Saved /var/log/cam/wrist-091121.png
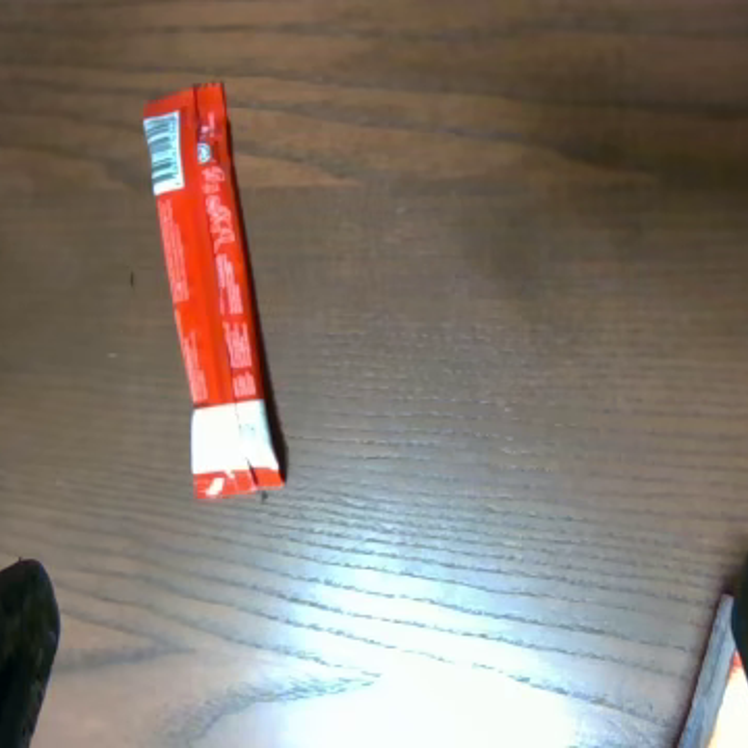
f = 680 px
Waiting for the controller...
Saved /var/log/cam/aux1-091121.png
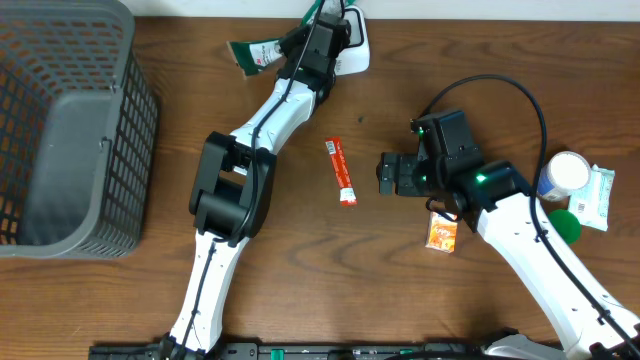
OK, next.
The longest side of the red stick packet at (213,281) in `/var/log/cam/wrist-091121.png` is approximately 6.2 inches.
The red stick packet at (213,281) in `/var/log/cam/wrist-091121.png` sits 10.0 inches from the camera.
